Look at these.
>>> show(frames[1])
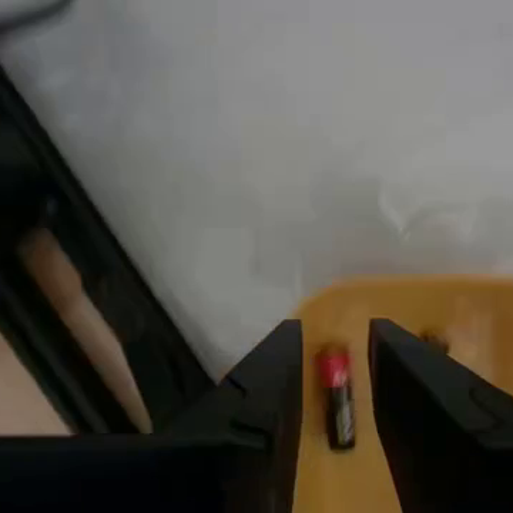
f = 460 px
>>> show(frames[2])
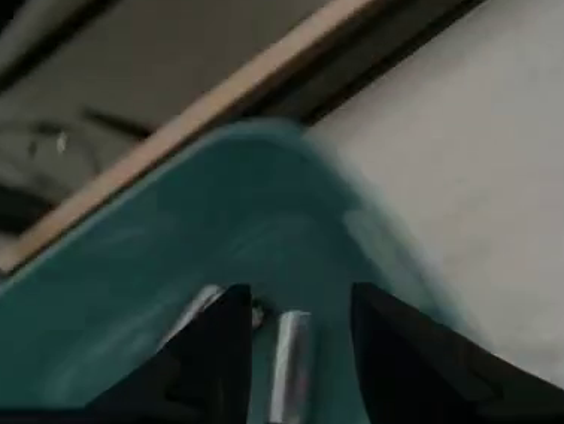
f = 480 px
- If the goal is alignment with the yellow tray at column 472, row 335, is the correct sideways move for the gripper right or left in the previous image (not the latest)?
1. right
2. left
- 1
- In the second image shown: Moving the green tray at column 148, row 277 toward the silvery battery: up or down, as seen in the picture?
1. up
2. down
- 2
